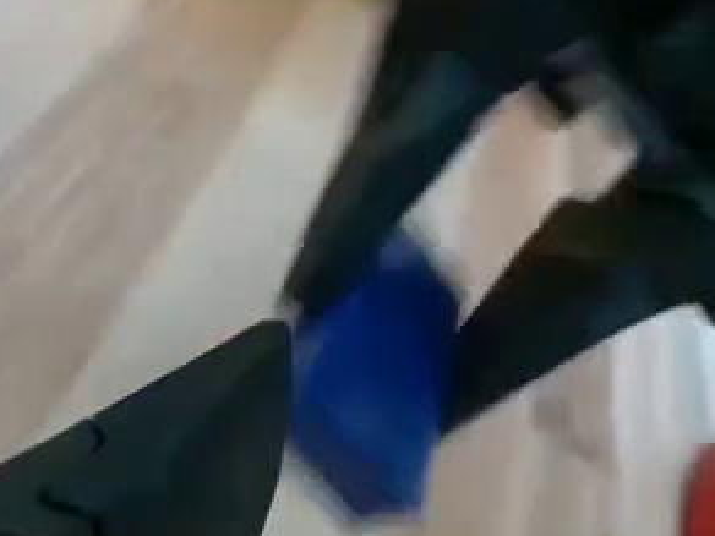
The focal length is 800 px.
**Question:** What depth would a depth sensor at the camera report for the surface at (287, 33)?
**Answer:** 12.1 inches

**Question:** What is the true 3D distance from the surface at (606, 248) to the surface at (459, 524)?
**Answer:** 4.1 inches

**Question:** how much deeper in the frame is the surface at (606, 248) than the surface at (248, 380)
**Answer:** 3.0 inches

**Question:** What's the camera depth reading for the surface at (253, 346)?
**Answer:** 3.9 inches

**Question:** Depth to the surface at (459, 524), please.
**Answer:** 9.1 inches

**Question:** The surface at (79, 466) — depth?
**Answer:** 2.8 inches

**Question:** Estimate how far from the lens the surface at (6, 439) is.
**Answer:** 7.2 inches

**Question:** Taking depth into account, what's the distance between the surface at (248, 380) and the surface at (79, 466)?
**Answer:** 0.9 inches

